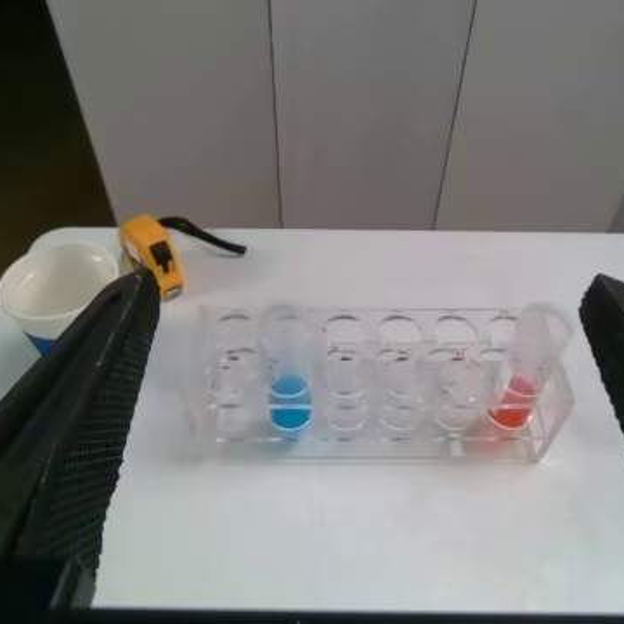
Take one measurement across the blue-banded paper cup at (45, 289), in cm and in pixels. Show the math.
Actual size ≈ 7.7 cm
Edge pixels: (16, 322), (90, 242)
Apparent size = √((90 - 16)² + (322 - 242)²) = 109 px
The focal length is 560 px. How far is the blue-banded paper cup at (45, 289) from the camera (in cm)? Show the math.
Distance = focal length · actual size / apparent size = 560 · 7.7 / 109 = 39.6 cm
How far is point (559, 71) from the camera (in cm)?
100.5
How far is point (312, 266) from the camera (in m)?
0.513
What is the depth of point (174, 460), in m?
0.381
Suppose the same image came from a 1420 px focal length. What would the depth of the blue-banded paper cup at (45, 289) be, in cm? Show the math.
Distance = focal length · actual size / apparent size = 1420 · 7.7 / 109 = 100.3 cm
